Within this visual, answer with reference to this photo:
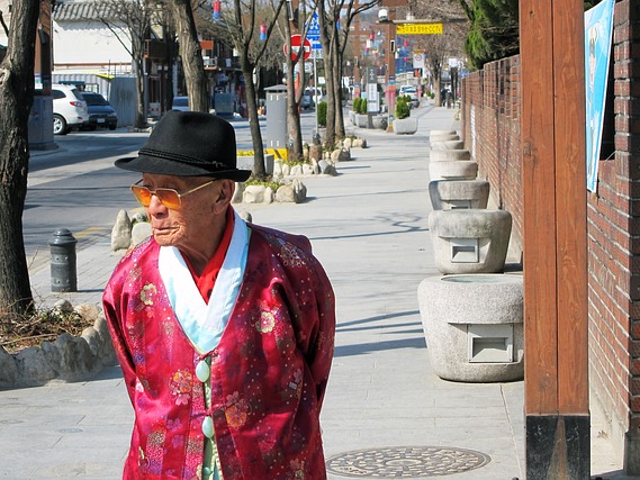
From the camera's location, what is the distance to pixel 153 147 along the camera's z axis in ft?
10.4

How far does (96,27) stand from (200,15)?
11.9 meters

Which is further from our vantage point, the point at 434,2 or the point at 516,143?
the point at 434,2

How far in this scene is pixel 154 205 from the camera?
3188 mm

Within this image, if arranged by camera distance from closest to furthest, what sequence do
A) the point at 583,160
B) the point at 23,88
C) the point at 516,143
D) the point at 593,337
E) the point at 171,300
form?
the point at 171,300 < the point at 583,160 < the point at 593,337 < the point at 23,88 < the point at 516,143

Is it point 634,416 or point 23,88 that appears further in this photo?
point 23,88

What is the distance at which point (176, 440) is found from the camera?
123 inches

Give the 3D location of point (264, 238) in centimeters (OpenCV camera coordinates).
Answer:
(-14, 0, 327)

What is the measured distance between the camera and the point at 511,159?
49.5 feet

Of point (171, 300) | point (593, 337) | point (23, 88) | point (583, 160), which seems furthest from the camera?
point (23, 88)

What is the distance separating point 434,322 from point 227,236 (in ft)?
15.7

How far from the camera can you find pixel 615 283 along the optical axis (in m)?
6.28

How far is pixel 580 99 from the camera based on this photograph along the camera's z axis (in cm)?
496

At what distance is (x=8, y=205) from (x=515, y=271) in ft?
18.0

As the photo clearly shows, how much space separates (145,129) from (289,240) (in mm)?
52575

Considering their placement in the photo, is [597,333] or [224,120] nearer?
[224,120]

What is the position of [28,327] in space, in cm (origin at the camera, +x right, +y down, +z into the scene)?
(-203, 61, 879)

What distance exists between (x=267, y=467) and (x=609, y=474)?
10.0ft

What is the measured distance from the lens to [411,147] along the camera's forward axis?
1512 inches

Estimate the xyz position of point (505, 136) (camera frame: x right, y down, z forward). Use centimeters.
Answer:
(236, -132, 1607)

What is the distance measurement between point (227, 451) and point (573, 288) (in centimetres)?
235

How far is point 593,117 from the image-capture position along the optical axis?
722cm

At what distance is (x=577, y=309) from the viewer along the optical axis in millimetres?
5080
